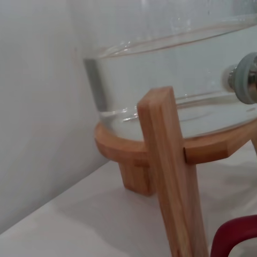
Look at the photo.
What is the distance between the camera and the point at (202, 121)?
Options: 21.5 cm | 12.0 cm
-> 21.5 cm
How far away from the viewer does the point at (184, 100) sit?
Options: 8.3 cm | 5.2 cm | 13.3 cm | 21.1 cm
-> 21.1 cm
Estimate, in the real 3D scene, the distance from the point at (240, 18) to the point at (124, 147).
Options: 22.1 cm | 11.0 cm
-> 11.0 cm
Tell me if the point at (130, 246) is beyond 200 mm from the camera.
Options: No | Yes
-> Yes
